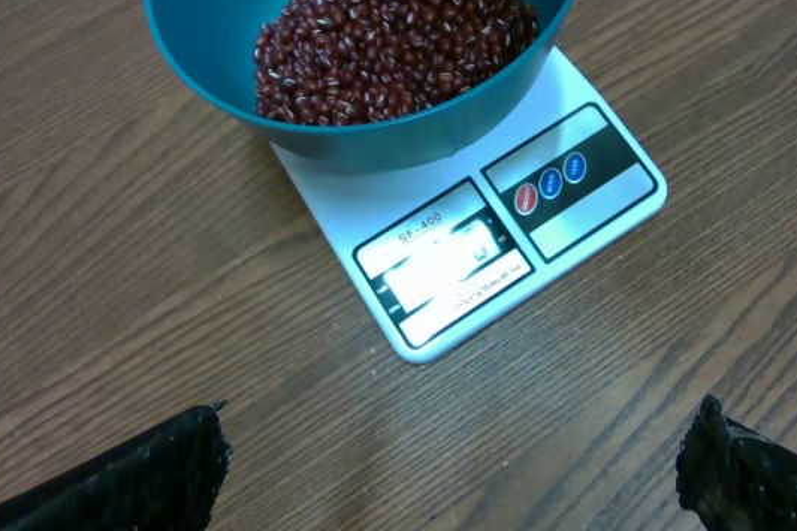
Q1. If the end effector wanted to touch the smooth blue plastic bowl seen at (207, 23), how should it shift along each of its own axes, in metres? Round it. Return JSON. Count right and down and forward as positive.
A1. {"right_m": -0.11, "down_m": -0.07, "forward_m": 0.16}

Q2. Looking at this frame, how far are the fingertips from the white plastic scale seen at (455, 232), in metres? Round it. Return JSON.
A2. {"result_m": 0.14}

